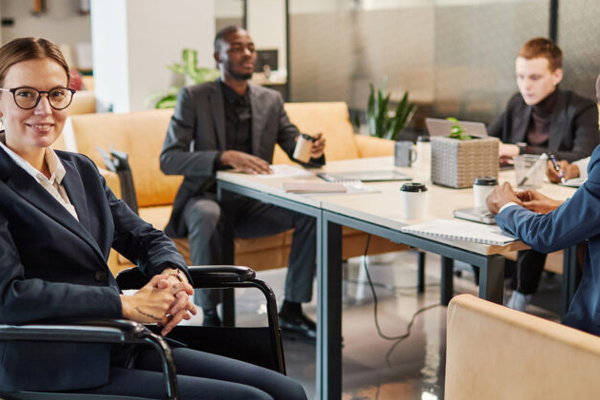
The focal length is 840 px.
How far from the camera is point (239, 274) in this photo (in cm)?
203

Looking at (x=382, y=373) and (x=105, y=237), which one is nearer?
(x=105, y=237)

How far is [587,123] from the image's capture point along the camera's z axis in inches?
154

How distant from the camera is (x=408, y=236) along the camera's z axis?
2.59 meters

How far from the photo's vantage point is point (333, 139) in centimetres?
491

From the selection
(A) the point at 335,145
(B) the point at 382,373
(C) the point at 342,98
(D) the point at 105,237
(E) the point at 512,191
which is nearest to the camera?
(D) the point at 105,237

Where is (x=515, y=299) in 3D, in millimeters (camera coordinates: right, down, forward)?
(966, 447, 3774)

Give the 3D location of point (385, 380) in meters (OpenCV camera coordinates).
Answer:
(0.34, 0.72, 3.35)

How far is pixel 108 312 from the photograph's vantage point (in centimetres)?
176

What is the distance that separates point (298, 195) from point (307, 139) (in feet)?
1.80

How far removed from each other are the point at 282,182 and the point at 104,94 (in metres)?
3.67

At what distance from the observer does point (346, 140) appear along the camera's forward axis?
4.96m

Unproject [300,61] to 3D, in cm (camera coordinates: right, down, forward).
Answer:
(1, -133, 803)

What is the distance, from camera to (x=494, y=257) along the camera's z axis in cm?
236

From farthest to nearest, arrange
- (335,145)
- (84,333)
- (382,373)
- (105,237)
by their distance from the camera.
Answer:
(335,145), (382,373), (105,237), (84,333)

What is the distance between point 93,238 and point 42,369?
1.14ft

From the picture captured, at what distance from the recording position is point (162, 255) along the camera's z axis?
6.80 ft

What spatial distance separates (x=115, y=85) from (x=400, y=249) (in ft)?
10.7

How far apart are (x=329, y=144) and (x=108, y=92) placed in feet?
7.75

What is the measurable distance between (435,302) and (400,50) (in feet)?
9.78

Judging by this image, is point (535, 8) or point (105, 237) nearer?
point (105, 237)

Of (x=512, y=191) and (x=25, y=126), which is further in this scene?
(x=512, y=191)

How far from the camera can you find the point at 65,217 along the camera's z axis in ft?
6.02
